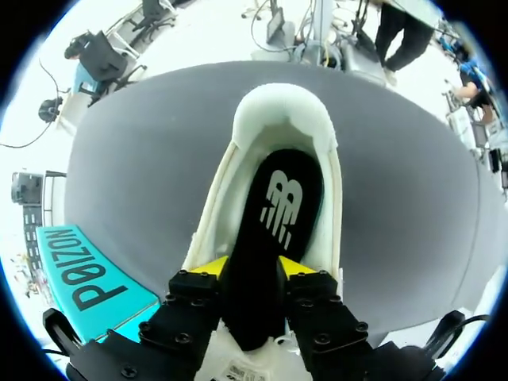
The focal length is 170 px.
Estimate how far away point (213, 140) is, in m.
0.19
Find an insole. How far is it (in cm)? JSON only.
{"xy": [284, 198], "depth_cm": 12.6}
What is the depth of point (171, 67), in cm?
118.5
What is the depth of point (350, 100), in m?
0.16
